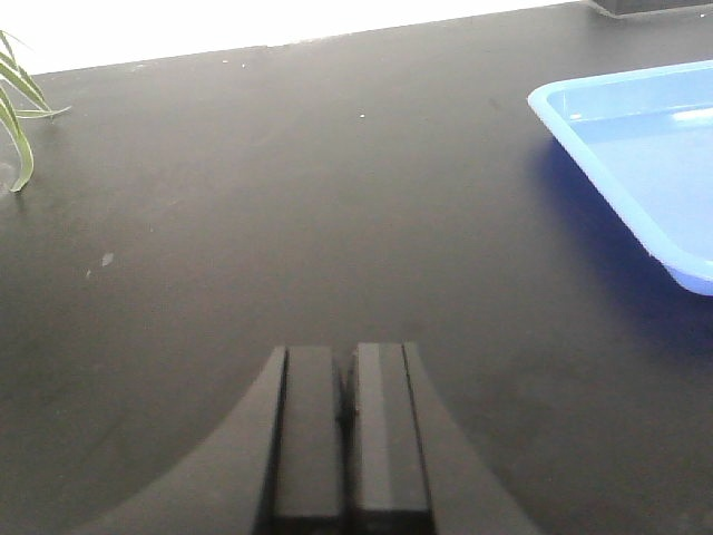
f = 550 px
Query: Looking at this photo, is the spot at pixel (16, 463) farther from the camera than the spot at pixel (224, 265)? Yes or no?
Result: no
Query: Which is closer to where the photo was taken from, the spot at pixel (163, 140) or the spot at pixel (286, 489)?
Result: spot at pixel (286, 489)
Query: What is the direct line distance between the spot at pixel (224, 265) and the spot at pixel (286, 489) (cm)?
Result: 29.3
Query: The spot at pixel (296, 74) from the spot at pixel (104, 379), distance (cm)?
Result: 45.2
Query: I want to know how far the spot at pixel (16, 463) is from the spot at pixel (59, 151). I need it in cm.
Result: 37.8
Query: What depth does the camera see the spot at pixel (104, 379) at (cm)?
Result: 29.2
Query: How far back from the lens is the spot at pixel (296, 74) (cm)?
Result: 64.6
